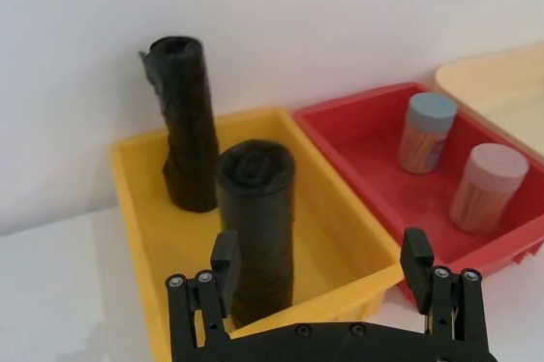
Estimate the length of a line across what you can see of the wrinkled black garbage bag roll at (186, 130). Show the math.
Real size ≈ 16.5 cm
Endpoints: (168, 37), (202, 211)
Size in the image = √((202 - 168)² + (211 - 37)²) = 177 px
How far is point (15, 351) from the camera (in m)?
0.285
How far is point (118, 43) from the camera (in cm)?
30.2
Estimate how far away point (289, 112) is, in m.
0.425
